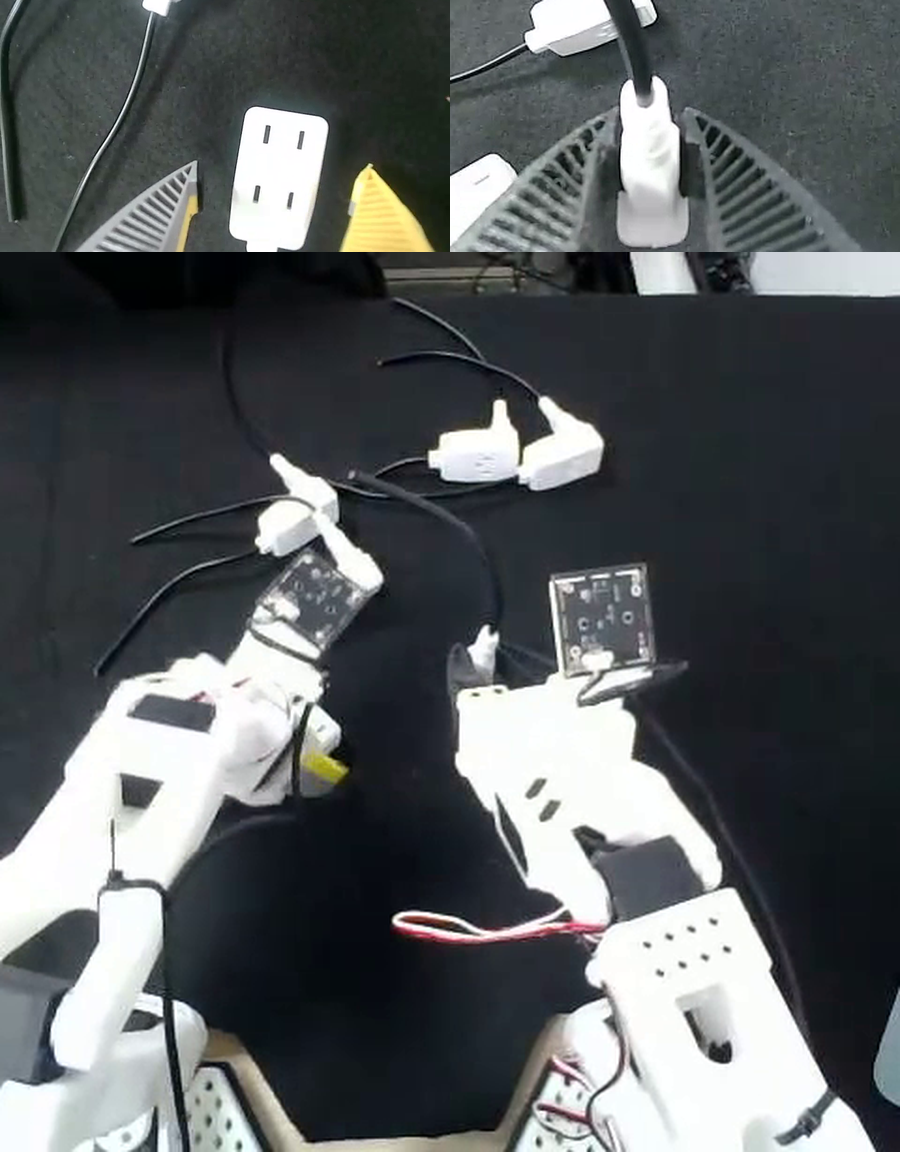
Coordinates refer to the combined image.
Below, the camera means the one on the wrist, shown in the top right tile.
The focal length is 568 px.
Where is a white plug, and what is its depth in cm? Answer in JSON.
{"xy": [647, 180], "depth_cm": 11.9}
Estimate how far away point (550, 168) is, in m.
0.11
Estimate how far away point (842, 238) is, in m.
0.09
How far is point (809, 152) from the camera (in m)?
0.22
